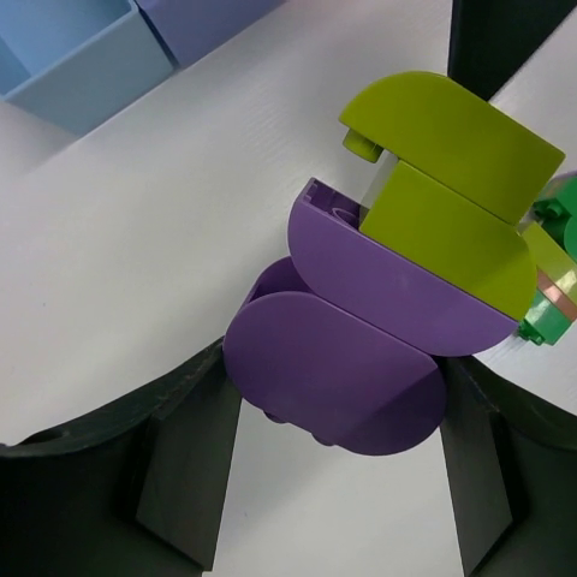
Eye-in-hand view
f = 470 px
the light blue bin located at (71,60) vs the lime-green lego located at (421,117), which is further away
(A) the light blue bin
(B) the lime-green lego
A
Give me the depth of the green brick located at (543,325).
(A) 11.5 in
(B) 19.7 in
A
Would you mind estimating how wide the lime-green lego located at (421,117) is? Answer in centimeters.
1.9 cm
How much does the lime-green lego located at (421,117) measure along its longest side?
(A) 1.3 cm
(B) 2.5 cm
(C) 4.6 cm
C
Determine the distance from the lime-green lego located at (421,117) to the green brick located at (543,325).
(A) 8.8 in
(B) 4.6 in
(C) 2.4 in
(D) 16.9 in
A
